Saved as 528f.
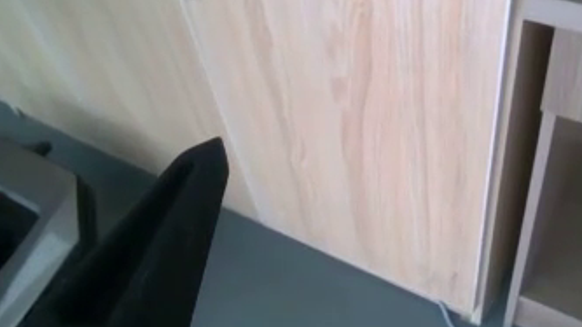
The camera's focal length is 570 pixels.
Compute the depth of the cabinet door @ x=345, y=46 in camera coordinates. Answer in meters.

The cabinet door @ x=345, y=46 sits about 0.663 m away.

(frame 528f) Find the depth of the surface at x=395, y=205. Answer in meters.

Close to 0.834 m.

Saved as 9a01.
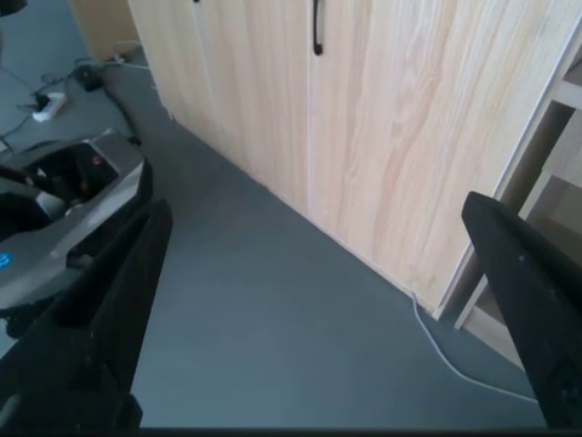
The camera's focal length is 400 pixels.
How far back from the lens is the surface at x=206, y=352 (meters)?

It's 0.995 m away.

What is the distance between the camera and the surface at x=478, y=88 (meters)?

It's about 0.611 m away.

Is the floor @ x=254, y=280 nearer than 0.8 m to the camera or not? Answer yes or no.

No.

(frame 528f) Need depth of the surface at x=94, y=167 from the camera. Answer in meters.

Roughly 1.344 m from the viewpoint.

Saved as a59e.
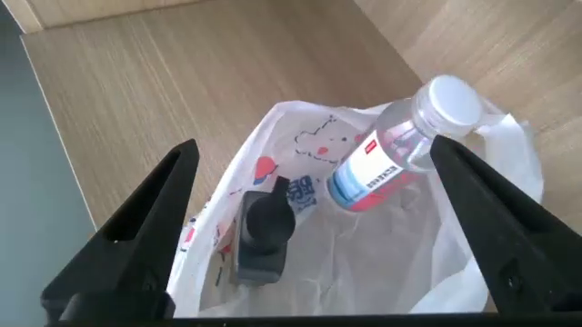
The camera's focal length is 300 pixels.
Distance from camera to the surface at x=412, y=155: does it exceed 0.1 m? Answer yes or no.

Yes.

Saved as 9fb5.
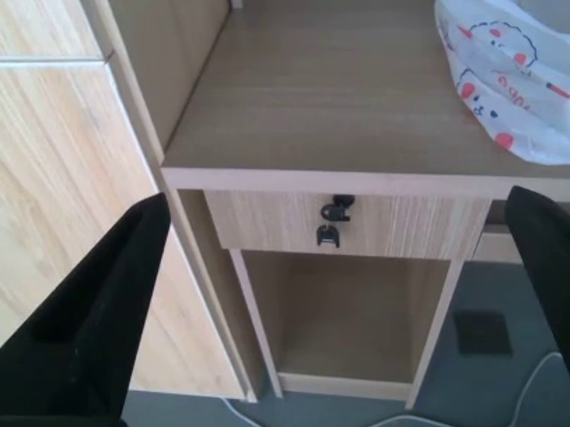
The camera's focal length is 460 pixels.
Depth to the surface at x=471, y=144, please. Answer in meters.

I'd estimate 0.439 m.

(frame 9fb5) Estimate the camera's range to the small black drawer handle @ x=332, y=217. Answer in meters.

0.472 m, roughly.

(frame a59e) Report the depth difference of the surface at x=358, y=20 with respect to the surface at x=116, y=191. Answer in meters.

The surface at x=358, y=20 sits 0.177 m further back.

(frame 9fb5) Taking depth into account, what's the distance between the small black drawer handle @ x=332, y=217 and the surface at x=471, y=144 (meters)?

Somewhere around 0.152 m.

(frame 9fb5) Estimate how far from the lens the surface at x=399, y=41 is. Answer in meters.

0.562 m.

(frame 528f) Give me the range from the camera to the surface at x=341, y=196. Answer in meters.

0.901 m, roughly.

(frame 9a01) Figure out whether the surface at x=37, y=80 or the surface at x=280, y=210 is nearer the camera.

The surface at x=280, y=210 is in front.

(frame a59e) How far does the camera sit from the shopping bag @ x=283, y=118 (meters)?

0.233 m or so.

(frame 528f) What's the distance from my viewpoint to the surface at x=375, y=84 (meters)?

The camera is 0.681 m from the surface at x=375, y=84.

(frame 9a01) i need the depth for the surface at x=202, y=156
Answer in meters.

Estimated at 1.429 m.

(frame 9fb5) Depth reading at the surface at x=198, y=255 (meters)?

Roughly 0.571 m.

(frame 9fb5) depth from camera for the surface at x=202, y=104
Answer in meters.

That's 0.508 m.

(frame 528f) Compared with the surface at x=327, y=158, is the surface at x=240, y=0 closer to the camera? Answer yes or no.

Yes.

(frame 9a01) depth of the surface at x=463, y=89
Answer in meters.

That's 0.628 m.

